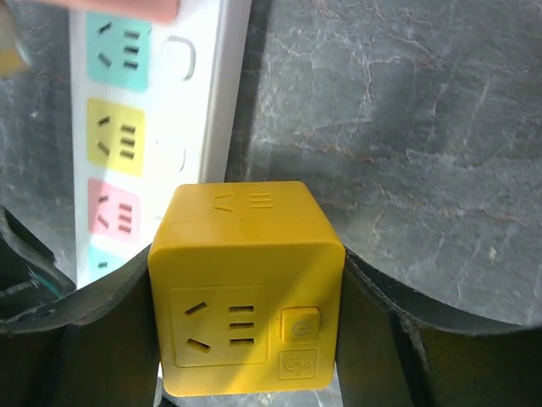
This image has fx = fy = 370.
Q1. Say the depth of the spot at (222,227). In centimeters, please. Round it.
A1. ~12 cm

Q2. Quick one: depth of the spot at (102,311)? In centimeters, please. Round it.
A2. ~8 cm

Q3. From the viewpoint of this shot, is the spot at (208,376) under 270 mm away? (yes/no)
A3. yes

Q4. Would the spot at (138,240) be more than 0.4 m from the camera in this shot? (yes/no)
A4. no

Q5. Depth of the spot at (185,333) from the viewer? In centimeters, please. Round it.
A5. ~11 cm

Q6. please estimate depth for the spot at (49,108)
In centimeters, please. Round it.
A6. ~22 cm

